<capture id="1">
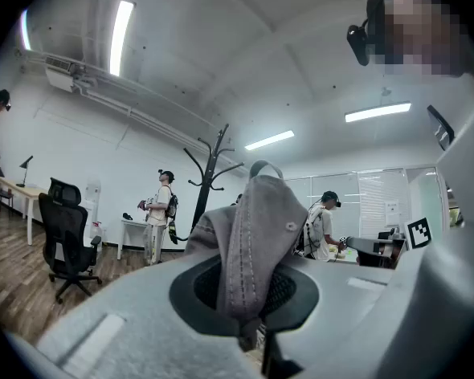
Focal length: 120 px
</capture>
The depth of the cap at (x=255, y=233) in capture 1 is 0.3 ft.
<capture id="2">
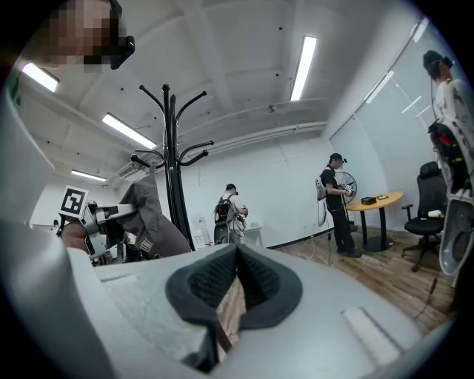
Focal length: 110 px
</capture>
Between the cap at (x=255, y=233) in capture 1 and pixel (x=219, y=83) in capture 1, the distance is 10.7 ft.
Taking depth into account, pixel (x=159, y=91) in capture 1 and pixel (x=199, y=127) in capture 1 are 4.9 ft apart.
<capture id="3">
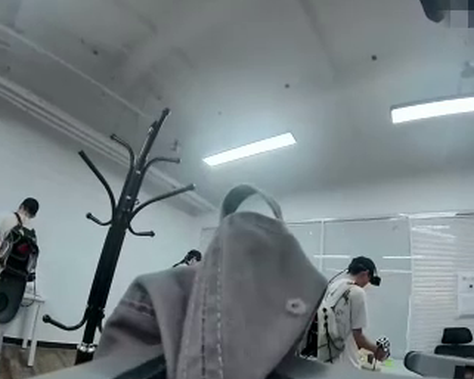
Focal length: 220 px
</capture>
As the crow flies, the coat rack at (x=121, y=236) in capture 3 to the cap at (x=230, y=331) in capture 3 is 2.1 ft.
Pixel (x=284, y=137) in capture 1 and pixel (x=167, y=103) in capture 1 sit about 9.9 ft from each other.
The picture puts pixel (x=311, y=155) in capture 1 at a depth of 10.5 ft.
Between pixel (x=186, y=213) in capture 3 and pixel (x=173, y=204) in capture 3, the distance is 1.3 ft.
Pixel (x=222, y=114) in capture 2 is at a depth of 9.8 ft.
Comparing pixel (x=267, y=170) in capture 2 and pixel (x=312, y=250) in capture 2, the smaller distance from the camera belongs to pixel (x=312, y=250) in capture 2.
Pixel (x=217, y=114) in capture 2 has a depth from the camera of 9.5 ft.
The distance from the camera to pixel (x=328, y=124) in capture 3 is 11.3 ft.
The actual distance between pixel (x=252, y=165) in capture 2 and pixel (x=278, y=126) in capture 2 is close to 4.5 ft.
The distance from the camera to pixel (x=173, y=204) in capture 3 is 13.8 ft.
